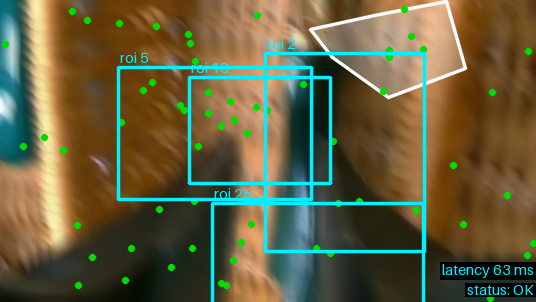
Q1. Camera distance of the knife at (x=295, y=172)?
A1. 17.2 centimeters.

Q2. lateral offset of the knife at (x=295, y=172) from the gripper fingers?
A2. 0.5 centimeters to the right.

